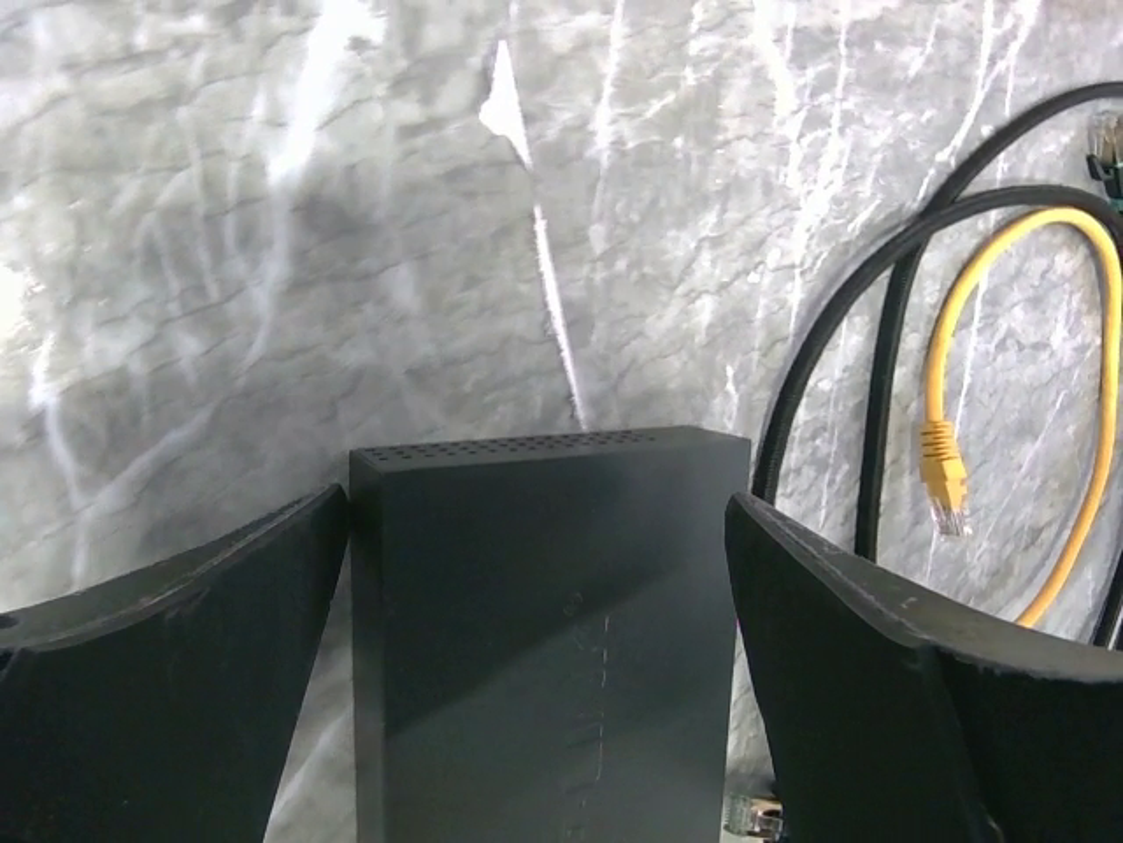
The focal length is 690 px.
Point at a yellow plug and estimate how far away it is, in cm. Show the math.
Position in the image: (941, 461)
Opposite edges: (922, 478), (965, 476)
Apparent size = sqrt((965 - 922)^2 + (478 - 476)^2) = 43 px
Physical size: about 1.6 cm
Depth = focal length * physical size / apparent size = 690 * 1.6 / 43 = 25.7 cm
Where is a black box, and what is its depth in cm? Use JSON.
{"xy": [544, 605], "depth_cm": 14.6}
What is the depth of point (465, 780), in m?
0.144
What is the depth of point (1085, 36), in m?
0.280
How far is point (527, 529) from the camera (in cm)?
14.2
